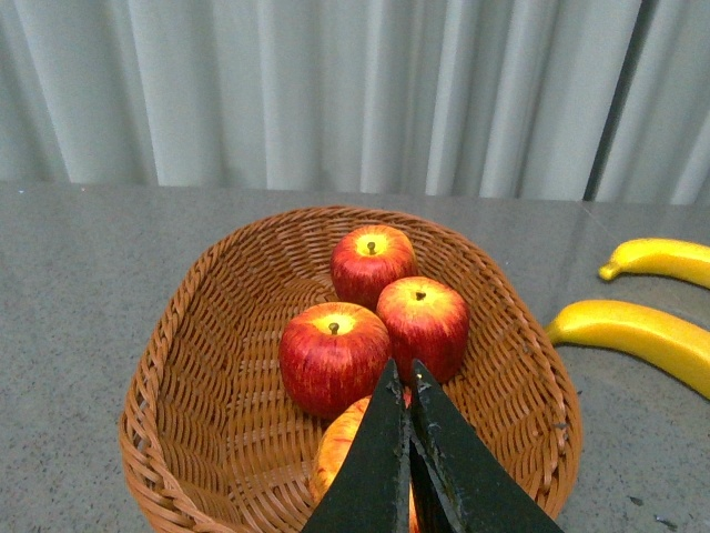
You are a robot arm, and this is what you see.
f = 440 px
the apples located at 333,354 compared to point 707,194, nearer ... apples located at 333,354
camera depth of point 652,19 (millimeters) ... 545
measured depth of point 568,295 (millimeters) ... 442
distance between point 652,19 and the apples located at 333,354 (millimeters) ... 603
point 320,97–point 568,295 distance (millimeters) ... 422
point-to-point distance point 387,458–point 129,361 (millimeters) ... 326
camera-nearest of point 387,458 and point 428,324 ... point 387,458
